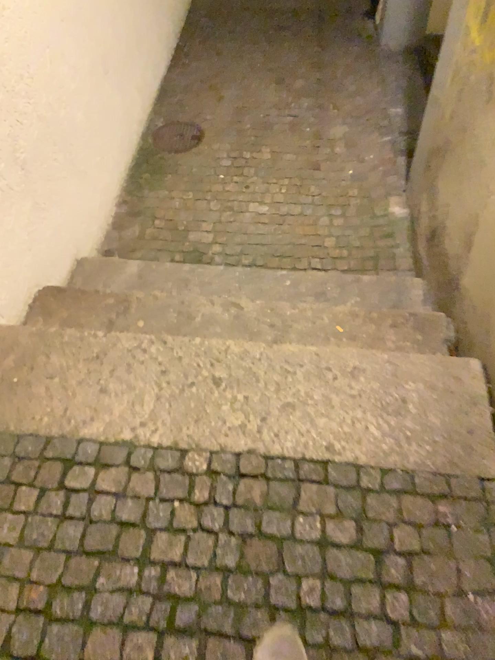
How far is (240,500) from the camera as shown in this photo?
124 centimetres

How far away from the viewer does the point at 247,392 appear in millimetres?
1438

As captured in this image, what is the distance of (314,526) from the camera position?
46.9 inches

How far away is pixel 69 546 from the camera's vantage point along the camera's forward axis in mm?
1173

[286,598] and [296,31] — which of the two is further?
[296,31]

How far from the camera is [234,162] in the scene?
9.82 ft

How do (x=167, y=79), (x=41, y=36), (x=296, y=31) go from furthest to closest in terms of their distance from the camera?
(x=296, y=31) > (x=167, y=79) > (x=41, y=36)

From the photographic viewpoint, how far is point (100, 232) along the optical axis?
2.58m

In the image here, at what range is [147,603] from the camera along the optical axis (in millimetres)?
1088

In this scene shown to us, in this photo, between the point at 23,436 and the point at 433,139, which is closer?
the point at 23,436

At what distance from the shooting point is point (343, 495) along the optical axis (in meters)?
1.24

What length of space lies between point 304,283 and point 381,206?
31.0 inches

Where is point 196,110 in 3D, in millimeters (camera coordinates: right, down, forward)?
(-306, -1286, 3330)

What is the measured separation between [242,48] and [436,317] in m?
2.84

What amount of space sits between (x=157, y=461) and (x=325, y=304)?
37.6 inches

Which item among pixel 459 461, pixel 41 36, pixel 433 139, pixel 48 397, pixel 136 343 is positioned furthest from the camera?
pixel 433 139

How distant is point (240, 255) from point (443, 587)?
1.66 m

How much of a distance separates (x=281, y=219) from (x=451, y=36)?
107cm

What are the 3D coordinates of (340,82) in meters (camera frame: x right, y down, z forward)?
(0.59, -1.52, 3.48)

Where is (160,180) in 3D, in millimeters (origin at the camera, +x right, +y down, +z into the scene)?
(-458, -755, 2908)

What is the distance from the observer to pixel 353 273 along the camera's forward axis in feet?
7.72

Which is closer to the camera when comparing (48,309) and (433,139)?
(48,309)

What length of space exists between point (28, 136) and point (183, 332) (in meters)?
0.82
